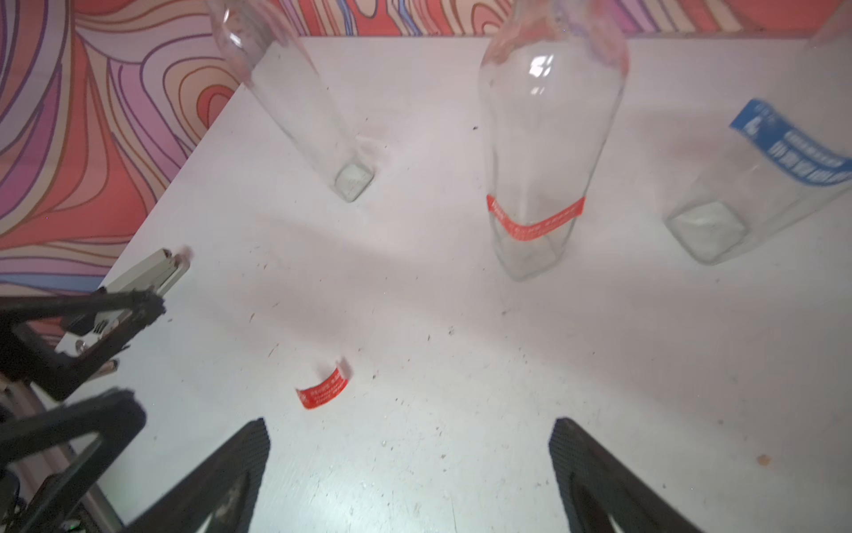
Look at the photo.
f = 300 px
Align with the curled red label at <317, 395>: left or right?
left
Tool tip moves 10 centimeters along its heading. Still short of the curled red label at <317, 395> afterwards? Return a boolean.
True
